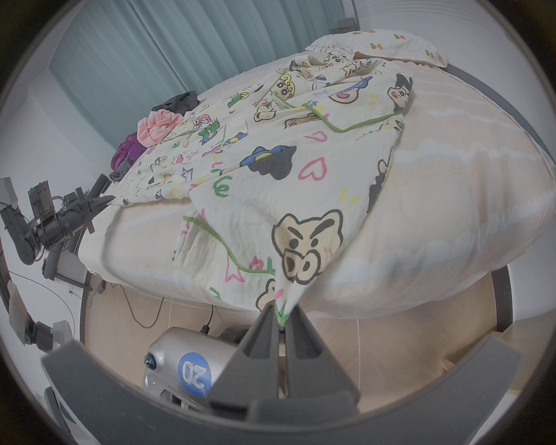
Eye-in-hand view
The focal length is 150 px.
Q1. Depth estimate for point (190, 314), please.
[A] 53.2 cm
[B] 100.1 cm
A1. A

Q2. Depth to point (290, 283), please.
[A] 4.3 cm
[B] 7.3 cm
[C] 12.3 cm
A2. B

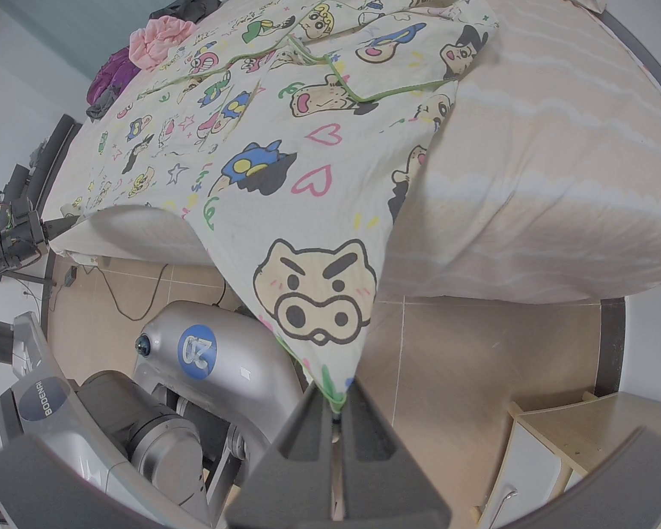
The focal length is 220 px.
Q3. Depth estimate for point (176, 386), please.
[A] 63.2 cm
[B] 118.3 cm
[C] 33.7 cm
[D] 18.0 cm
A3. C

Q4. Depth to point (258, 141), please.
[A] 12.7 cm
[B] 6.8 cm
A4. A

